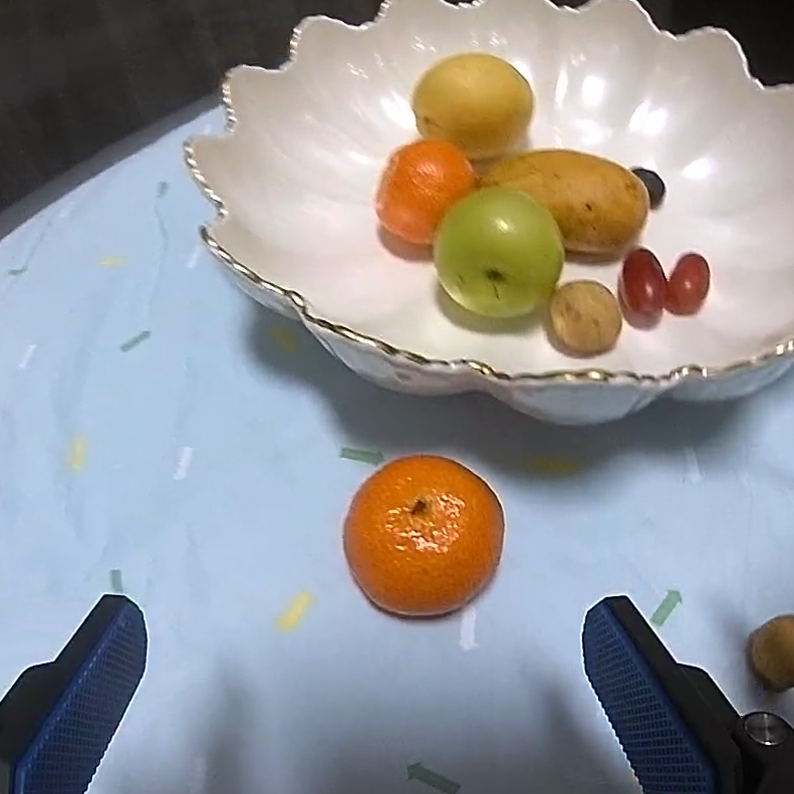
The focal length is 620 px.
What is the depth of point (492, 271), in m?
0.206
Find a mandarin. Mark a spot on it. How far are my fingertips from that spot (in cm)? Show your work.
Where the fingertips would meet: at (361, 596), depth ≈ 13.1 cm
Mandarin: at (423, 534), depth ≈ 16.6 cm
Ahead = object depth − fingertip depth = 16.6 − 13.1 = 3.5 cm
Right of the fingertips ≈ 1.7 cm
Down from the fingertips ≈ -0.8 cm
Straight-line distance = √(ahead² + right² + down²) = √(3.5² + 1.7² + (-0.8)²) = 4.0 cm
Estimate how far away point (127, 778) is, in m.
0.165
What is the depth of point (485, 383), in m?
0.164
